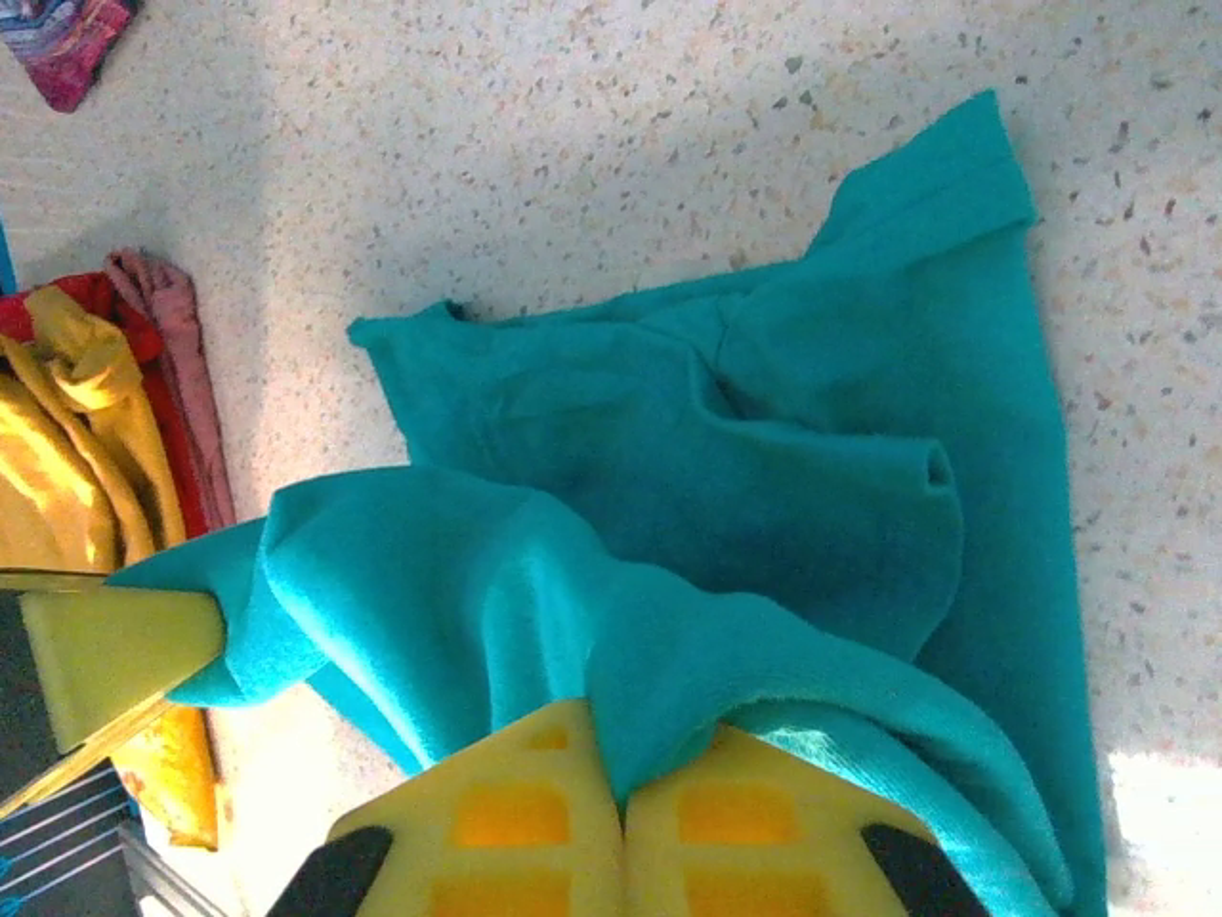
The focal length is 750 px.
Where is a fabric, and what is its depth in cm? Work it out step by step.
Location: (149, 285)
Endpoints: (138, 252), (227, 472)
Size in the image = sqrt((227 - 138)**2 + (472 - 252)**2) = 237 px
Actual size ~ 12.1 cm
Depth = focal length * actual size / size in the image = 750 * 12.1 / 237 = 38.3 cm
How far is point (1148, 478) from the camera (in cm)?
15.2
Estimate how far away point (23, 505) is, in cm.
41.0
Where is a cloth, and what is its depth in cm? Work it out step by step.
Location: (760, 501)
Endpoints: (181, 588), (1067, 503)
Size in the image = sqrt((1067 - 181)**2 + (588 - 503)**2) = 890 px
Actual size ~ 20.7 cm
Depth = focal length * actual size / size in the image = 750 * 20.7 / 890 = 17.4 cm
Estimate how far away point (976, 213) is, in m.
0.154
